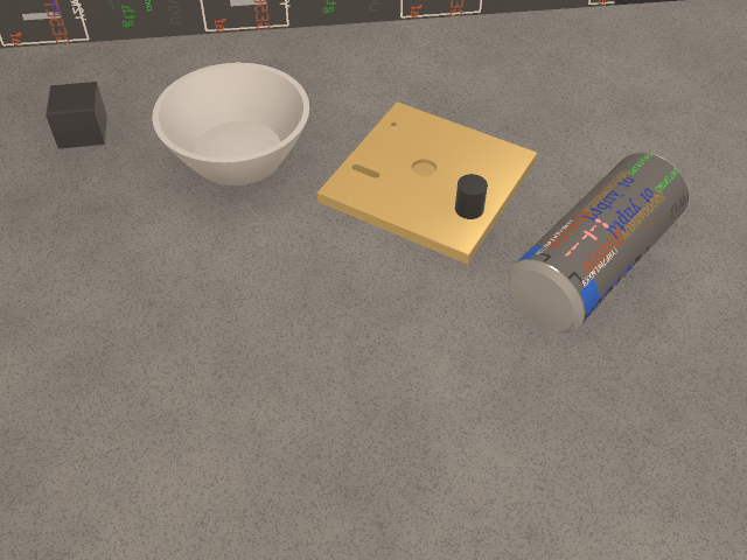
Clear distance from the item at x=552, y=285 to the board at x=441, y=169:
1.5 inches
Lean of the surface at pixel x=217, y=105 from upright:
29 deg
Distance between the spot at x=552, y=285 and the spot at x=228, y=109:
11.4 inches
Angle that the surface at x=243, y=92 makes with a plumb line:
28 deg
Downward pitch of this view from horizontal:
50 deg
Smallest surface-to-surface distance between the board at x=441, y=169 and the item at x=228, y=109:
1.3 inches
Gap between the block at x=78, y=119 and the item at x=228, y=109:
1.9 inches
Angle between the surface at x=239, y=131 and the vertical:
90 deg
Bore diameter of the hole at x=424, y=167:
0.7 inches
